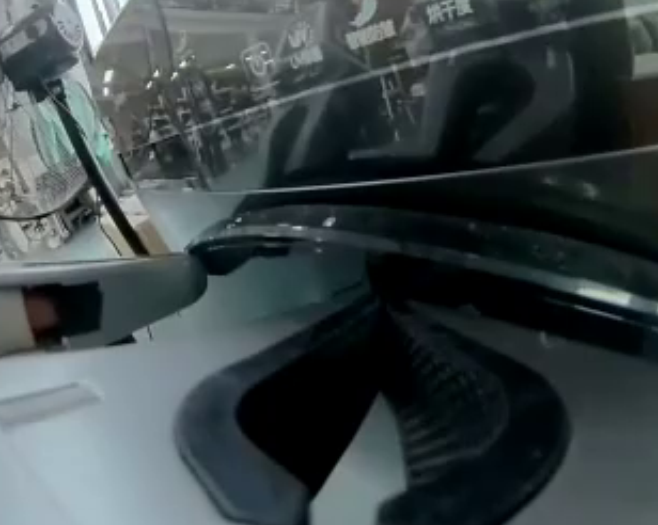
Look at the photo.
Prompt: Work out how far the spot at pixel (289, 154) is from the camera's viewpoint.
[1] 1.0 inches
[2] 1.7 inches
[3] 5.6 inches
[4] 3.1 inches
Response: 3

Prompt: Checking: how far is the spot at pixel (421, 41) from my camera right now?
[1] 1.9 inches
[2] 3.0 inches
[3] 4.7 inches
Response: 2

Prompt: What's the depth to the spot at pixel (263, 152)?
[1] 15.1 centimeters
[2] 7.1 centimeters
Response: 1

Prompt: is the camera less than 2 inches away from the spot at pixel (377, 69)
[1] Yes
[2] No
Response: 2

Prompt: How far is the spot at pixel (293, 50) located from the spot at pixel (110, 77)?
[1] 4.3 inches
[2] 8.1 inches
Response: 2

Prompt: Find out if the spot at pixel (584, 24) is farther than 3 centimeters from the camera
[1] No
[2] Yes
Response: 2

